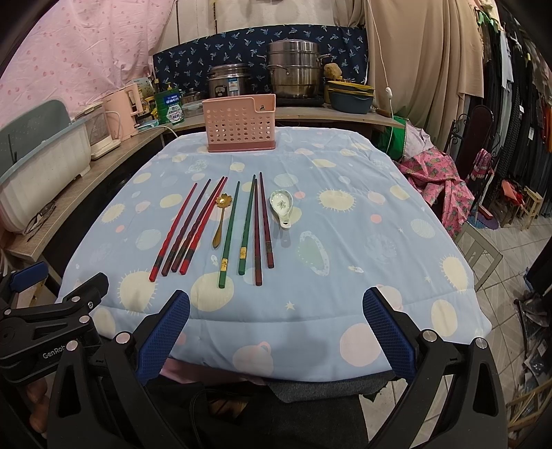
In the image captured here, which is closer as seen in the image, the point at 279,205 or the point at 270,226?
the point at 270,226

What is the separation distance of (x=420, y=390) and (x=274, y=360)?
0.17 metres

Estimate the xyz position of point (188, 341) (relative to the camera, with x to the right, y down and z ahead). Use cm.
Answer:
(-9.3, 11.5, 19.0)

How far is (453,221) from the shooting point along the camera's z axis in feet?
2.33

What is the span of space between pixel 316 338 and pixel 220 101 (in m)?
0.52

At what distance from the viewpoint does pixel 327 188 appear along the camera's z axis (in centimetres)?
37.9

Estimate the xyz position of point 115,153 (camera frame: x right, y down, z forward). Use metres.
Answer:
(-0.575, -0.280, 0.560)

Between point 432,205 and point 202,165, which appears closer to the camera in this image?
point 202,165

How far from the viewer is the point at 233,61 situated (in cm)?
102.2

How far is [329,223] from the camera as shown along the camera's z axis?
0.31 meters

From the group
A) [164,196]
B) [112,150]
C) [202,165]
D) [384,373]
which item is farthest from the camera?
[112,150]

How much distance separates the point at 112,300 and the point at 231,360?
18.3cm

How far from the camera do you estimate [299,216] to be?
1.052ft

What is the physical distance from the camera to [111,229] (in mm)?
315

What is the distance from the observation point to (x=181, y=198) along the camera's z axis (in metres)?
0.37

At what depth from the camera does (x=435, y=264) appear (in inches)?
9.54

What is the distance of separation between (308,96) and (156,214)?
3.112 feet
